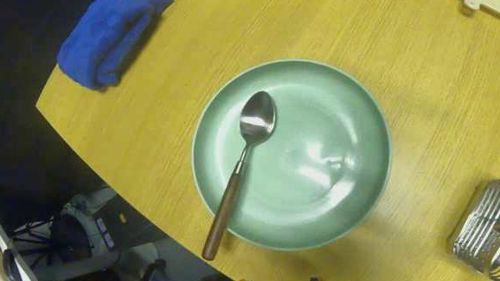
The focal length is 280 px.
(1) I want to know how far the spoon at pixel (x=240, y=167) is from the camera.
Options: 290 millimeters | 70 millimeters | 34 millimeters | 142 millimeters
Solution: 290 millimeters
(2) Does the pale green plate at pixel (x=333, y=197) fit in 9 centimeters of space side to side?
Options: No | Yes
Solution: No
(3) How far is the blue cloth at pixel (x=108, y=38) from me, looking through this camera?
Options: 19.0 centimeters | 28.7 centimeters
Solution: 28.7 centimeters
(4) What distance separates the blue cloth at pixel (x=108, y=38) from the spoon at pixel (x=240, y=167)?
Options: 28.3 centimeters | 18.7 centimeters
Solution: 28.3 centimeters
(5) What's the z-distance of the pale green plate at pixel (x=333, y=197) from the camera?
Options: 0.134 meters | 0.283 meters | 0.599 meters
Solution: 0.283 meters
